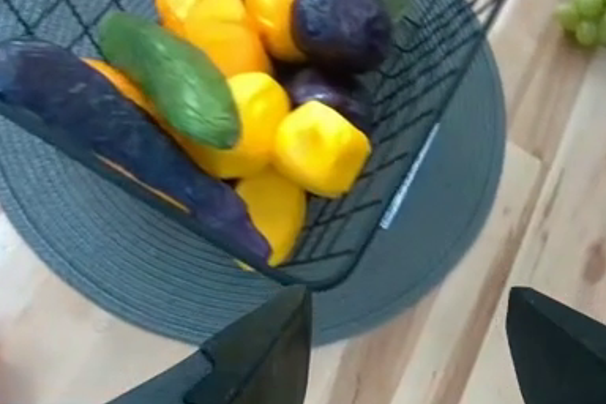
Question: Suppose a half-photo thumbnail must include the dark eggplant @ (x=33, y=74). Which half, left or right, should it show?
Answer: left

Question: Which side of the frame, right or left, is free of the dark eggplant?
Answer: right

